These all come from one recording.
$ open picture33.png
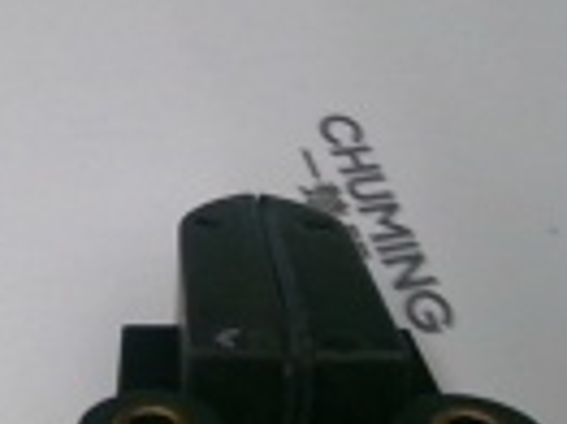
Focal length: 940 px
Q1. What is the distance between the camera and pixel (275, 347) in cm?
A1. 8.2

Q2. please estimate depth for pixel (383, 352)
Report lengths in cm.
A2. 8.1

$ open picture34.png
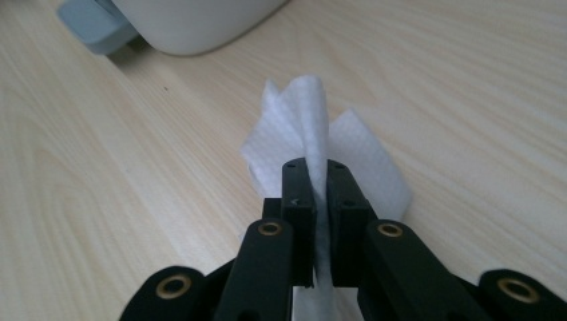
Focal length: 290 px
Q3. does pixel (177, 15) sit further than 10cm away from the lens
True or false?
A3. true

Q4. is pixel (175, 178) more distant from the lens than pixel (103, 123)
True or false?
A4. false

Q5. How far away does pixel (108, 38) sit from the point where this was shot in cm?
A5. 18.5

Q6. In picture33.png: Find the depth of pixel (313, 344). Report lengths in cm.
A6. 8.2

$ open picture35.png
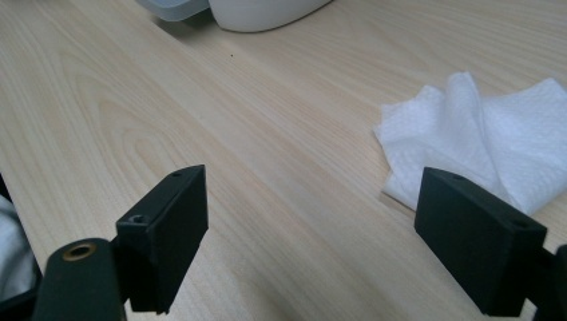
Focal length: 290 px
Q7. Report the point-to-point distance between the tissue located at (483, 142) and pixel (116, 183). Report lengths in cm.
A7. 18.2

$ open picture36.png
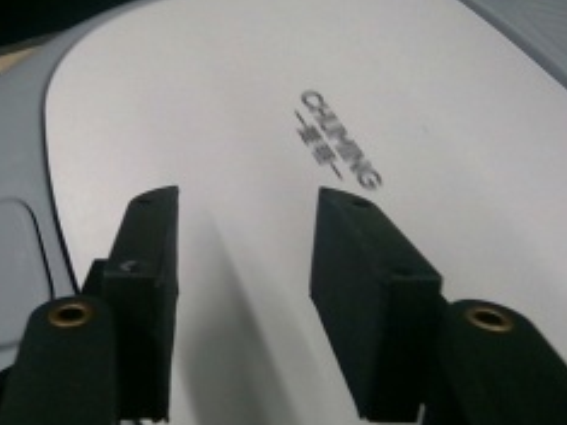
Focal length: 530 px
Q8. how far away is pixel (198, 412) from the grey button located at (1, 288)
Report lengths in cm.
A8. 5.6

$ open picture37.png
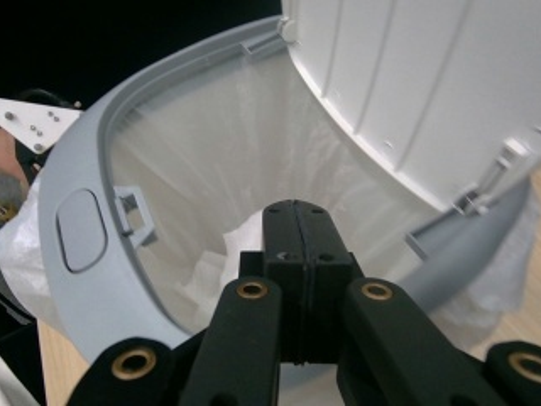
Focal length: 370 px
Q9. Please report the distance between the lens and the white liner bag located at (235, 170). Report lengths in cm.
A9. 25.4

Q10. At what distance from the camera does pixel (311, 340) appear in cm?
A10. 8.2

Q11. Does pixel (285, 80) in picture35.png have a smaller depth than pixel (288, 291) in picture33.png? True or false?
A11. false

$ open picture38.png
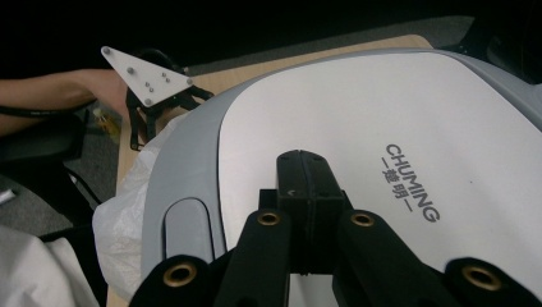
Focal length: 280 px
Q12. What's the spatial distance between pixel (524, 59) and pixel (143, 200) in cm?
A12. 169.1

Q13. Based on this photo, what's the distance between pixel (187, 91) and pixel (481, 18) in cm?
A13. 145.4

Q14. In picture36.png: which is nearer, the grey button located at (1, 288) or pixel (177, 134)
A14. grey button located at (1, 288)

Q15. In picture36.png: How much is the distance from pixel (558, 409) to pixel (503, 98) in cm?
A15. 12.3

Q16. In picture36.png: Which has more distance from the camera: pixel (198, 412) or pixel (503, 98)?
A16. pixel (503, 98)

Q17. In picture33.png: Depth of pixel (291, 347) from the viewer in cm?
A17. 8.1

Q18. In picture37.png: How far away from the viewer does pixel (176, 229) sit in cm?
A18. 24.3

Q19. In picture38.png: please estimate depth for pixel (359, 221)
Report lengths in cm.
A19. 7.3

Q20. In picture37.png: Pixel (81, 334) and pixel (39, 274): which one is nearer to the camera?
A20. pixel (81, 334)

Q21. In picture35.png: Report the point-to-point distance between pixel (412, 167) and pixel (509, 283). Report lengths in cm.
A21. 7.4

